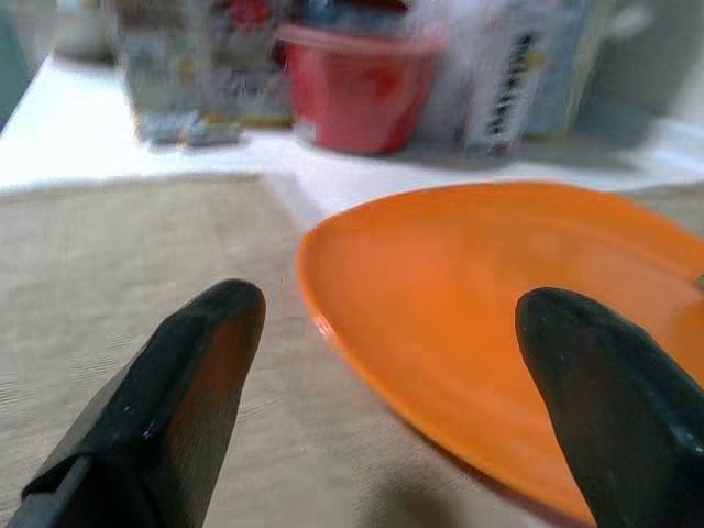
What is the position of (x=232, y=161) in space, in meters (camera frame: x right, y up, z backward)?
(-0.087, 0.074, -0.317)

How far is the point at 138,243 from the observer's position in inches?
8.32

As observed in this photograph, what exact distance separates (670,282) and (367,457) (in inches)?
7.38

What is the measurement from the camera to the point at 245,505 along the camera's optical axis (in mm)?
115

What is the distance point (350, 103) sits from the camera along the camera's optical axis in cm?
33.6

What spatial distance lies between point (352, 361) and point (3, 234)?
177mm

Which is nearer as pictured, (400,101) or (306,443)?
(306,443)

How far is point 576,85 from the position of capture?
1.368ft

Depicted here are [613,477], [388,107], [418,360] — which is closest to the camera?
[613,477]

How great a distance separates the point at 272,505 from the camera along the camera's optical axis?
11.6 cm

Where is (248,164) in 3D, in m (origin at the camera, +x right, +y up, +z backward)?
(-0.076, 0.071, -0.315)

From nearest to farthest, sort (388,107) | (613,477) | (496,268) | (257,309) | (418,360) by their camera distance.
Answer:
(613,477) → (257,309) → (418,360) → (496,268) → (388,107)

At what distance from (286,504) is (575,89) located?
1.442ft

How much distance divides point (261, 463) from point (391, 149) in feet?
0.957

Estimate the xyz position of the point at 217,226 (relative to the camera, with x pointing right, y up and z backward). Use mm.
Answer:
(-72, 20, -234)

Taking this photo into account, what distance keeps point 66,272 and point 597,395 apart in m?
0.198

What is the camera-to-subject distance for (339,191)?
297mm

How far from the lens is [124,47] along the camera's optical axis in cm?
35.2

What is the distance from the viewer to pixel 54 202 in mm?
235

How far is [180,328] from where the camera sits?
0.074 m

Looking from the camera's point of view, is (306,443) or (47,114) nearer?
(306,443)

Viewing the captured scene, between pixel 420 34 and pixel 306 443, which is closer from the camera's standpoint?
pixel 306 443
